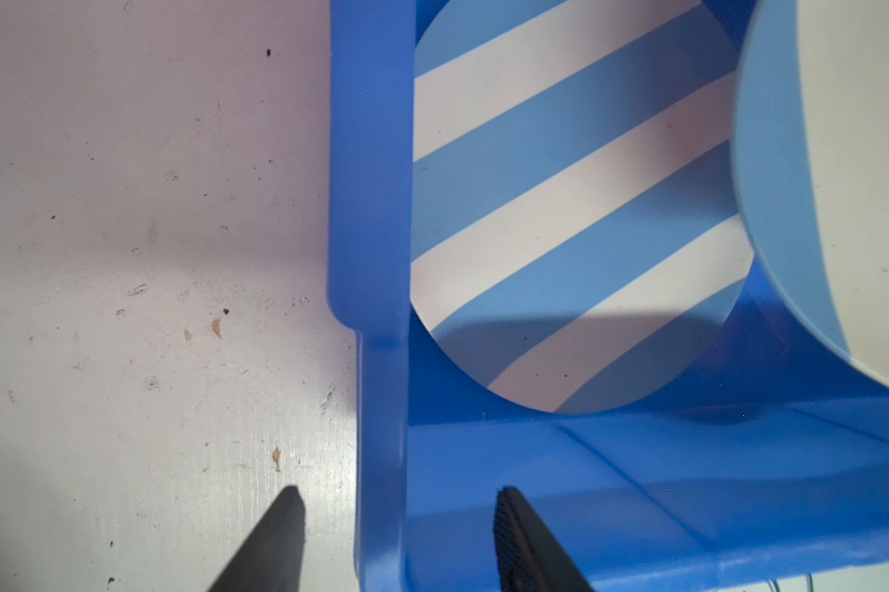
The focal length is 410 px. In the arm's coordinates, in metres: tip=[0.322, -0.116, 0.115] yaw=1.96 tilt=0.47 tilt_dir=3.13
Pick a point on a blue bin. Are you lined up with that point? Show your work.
Blue bin: pixel (774, 468)
Where the gripper would land: (388, 496)
Offset right in the image ~ 0.169 m
Offset up in the image ~ -0.025 m (as if seen from straight overhead; perspective puts the point's pixel above the landing spot)
Image right, in the arm's axes = (cos(yaw), sin(yaw)) = (cos(1.96), sin(1.96)) = (-0.379, 0.925)
Image up, in the arm's axes = (-sin(yaw), cos(yaw)) = (-0.925, -0.379)
Move = offset right * image right + offset up * image up = 0.169 * (-0.379, 0.925) + (-0.025) * (-0.925, -0.379) = (-0.041, 0.166) m
Target = tip + move = (0.322, -0.116) + (-0.041, 0.166) = (0.281, 0.050) m
Distance to move = sqrt((-0.041)**2 + 0.166**2) = 0.171 m
Lined up (within 0.02 m)? 0.171 >= 0.02, so no
